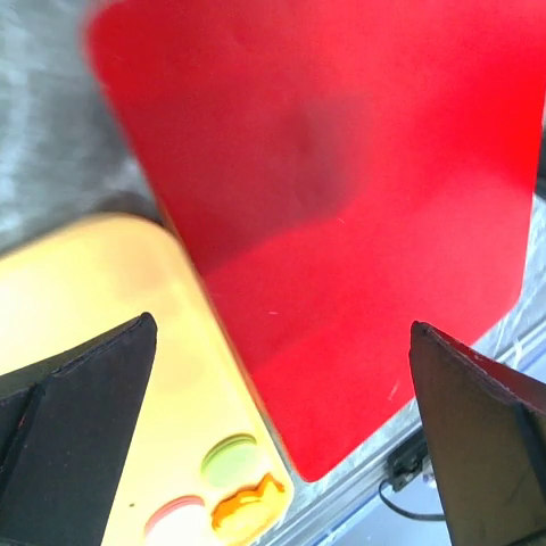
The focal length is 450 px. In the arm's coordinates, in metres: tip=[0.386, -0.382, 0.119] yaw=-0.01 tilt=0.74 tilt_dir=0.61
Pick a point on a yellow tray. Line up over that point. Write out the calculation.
Yellow tray: at (205, 480)
Going straight down, the gripper lands at: (235, 291)
Offset right in the image ~ 0.003 m
Offset up in the image ~ -0.188 m
Image right, in the arm's axes = (cos(yaw), sin(yaw)) = (cos(-0.01), sin(-0.01)) = (1.000, -0.010)
Image up, in the arm's axes = (-sin(yaw), cos(yaw)) = (0.010, 1.000)
Move = offset right * image right + offset up * image up = 0.003 * (1.000, -0.010) + (-0.188) * (0.010, 1.000) = (0.001, -0.188) m
New position = tip + move = (0.386, -0.382) + (0.001, -0.188) = (0.387, -0.570) m
Distance to move = sqrt(0.001**2 + (-0.188)**2) = 0.188 m
Lined up before moving (within 0.02 m)? 0.188 >= 0.02, so no
